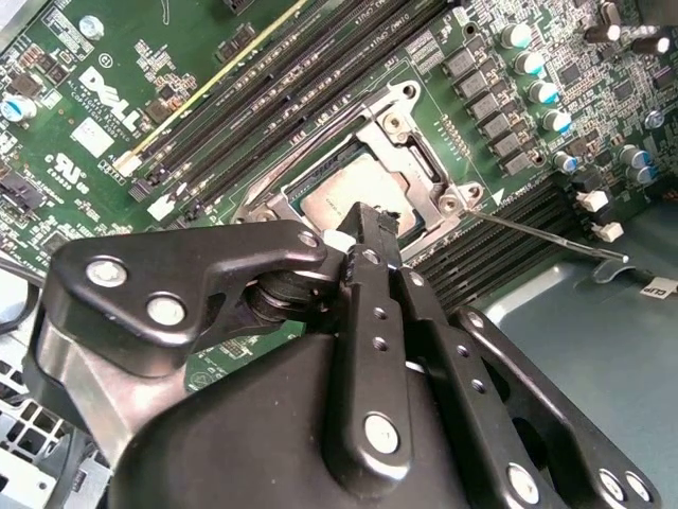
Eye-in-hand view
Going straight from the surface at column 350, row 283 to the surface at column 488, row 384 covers 3.9 centimetres.
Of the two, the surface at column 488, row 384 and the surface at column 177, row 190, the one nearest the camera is the surface at column 488, row 384.
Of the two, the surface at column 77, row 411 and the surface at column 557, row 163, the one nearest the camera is the surface at column 77, row 411.
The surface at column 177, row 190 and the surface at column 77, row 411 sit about 11.5 centimetres from each other.
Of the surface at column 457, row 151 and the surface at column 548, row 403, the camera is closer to the surface at column 548, row 403.
